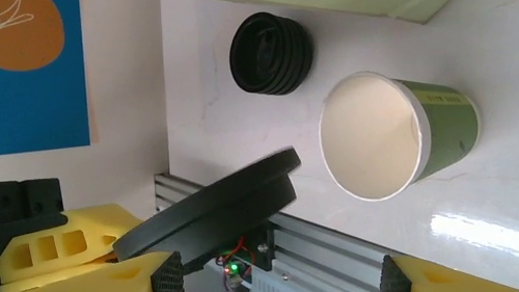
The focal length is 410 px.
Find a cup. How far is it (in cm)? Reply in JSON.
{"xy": [389, 131], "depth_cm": 35.1}
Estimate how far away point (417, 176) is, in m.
0.257
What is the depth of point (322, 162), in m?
0.467
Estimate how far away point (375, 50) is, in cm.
39.8
